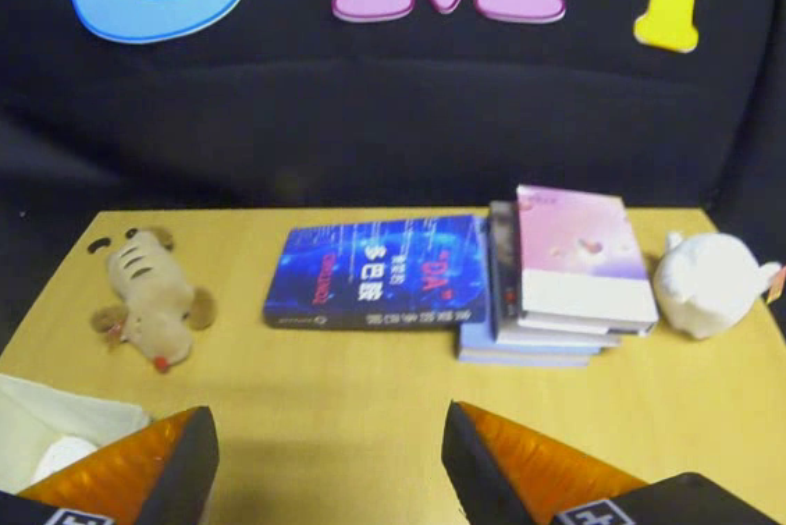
A box must be placed so both the blue book at (372,275) and the plush toy at (162,309) are to its right in the image. Which one should it sit just beside, the plush toy at (162,309) or the blue book at (372,275)? Answer: the plush toy
Sweeping the blue book at (372,275) farther from the plush toy at (162,309): fingers go on which side of the blue book at (372,275), left or right, in the camera view? Answer: left
